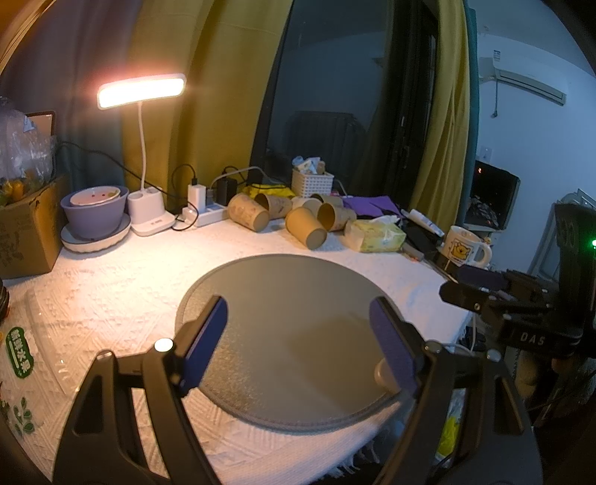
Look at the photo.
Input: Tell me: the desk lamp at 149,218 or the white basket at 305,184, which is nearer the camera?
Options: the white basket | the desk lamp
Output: the desk lamp
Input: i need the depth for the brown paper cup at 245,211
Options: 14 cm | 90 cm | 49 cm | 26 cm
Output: 49 cm
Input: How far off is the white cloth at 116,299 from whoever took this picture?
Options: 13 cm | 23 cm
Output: 23 cm
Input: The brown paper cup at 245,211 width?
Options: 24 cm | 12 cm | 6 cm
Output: 6 cm
